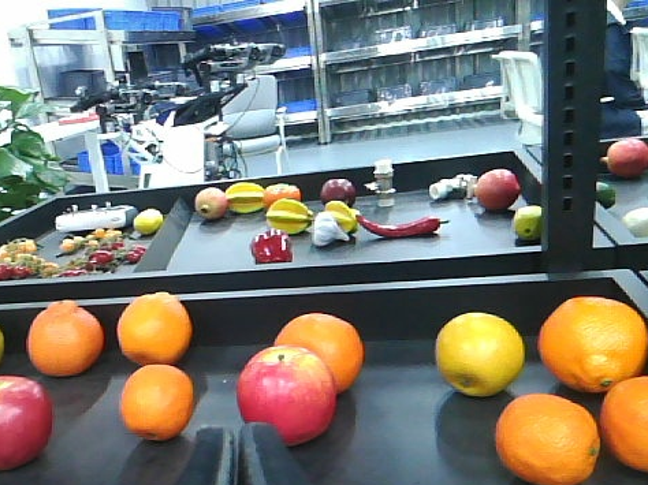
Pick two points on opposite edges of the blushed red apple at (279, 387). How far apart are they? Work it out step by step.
Physical span ≈ 9.0 cm
Opposite edges: (245, 368), (332, 416)
Span in pixels = √((332 − 245)² + (416 − 368)²) = 99 px
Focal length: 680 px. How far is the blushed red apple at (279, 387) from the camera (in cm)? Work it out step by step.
Distance = focal length × physical span / span in pixels = 680 × 9.0 / 99 = 61.8 cm
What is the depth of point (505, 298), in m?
0.735
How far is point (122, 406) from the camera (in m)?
0.660
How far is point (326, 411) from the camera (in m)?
0.600
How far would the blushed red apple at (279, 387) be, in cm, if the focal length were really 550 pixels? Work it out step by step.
Distance = focal length × physical span / span in pixels = 550 × 9.0 / 99 = 50.0 cm
